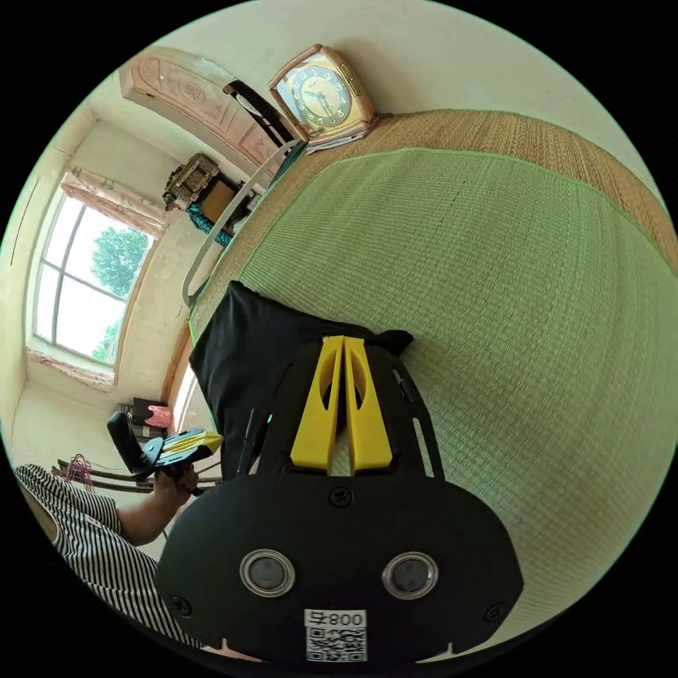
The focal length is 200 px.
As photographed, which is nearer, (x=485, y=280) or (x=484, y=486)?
(x=484, y=486)

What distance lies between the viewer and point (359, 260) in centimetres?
22.1

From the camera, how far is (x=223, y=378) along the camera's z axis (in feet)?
0.84

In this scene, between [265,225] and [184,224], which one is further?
[184,224]

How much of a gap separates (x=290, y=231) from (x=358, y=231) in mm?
173

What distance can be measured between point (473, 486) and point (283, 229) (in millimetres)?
473

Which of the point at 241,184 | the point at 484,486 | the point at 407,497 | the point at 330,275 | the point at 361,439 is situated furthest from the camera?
the point at 241,184

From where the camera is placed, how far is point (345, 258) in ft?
0.77

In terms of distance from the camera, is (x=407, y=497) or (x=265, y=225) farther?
(x=265, y=225)

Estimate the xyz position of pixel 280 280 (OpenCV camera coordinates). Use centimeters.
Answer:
(-9.9, -10.6, 30.3)

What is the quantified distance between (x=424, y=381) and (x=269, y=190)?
735 mm

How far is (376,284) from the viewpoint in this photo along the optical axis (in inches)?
7.85

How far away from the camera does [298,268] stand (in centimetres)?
28.5

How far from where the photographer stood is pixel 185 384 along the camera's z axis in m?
1.78

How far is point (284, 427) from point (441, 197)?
0.883ft

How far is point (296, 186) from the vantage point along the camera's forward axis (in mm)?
409

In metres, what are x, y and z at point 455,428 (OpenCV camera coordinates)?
(0.085, 0.061, 0.124)

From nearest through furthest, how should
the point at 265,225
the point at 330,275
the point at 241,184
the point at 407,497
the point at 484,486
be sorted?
the point at 407,497 < the point at 484,486 < the point at 330,275 < the point at 265,225 < the point at 241,184

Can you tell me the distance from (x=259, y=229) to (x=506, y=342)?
1.799 feet

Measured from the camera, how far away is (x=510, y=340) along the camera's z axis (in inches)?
4.56

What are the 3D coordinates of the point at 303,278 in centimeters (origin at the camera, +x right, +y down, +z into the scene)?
(-5.4, -9.5, 27.0)

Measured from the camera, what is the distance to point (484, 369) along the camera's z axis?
0.12 metres

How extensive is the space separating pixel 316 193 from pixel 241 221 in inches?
55.87
